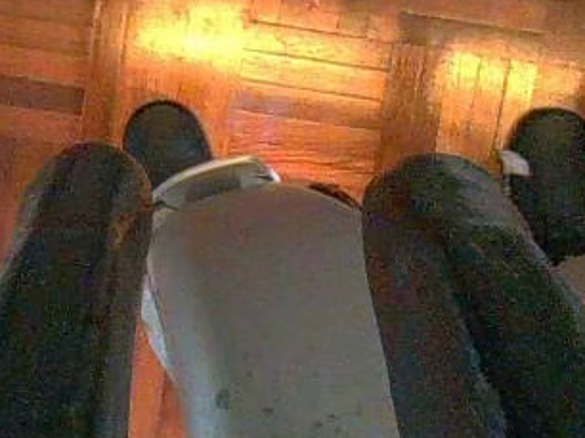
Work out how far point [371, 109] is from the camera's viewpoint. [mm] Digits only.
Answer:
652
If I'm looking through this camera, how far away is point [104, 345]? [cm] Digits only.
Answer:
6.7
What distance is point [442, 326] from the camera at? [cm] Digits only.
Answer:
7.9
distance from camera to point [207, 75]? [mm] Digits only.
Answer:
622
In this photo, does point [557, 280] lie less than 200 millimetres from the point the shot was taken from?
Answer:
Yes
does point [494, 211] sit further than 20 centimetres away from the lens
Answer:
No
